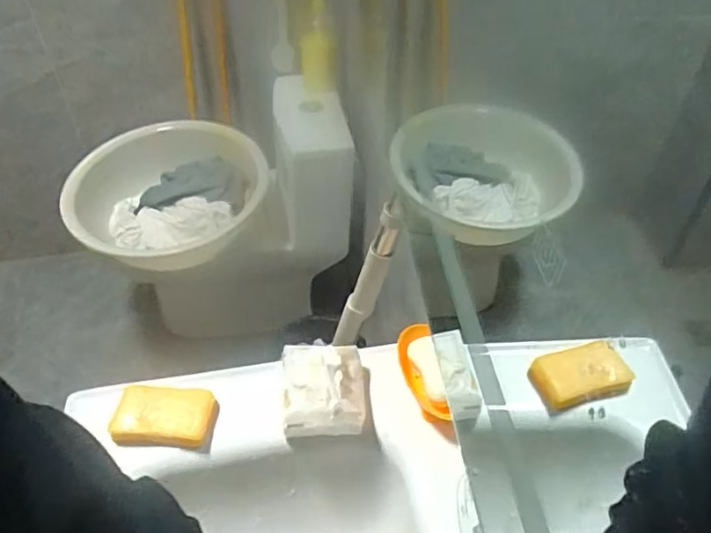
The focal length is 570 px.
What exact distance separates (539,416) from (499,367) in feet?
0.24

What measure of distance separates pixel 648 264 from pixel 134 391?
1.74 meters

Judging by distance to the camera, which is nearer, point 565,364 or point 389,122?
point 565,364

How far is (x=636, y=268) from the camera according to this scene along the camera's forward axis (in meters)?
1.89

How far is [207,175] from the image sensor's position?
147.7 centimetres

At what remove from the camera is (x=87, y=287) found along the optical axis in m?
1.78

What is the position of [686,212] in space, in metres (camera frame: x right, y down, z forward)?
(1.067, -0.174, 1.831)

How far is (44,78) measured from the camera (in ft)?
5.03

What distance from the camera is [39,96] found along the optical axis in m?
1.55

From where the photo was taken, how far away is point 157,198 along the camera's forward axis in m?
1.42

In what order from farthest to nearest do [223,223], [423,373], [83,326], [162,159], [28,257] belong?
[28,257]
[83,326]
[162,159]
[223,223]
[423,373]

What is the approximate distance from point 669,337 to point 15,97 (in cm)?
203.2

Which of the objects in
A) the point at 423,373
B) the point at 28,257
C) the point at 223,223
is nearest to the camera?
the point at 423,373

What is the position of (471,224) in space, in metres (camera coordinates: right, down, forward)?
(0.277, -0.100, 1.360)

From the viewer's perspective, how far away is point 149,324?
169.5 cm

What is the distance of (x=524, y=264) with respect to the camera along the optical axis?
174.8cm

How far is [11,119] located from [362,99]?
96.6cm

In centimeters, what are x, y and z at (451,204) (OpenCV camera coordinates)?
(23.2, -15.0, 137.1)

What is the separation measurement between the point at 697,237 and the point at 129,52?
5.879ft

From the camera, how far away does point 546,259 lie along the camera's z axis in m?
1.74

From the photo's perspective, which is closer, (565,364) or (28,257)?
(565,364)

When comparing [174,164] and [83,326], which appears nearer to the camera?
[174,164]

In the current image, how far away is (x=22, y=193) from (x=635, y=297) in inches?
77.18
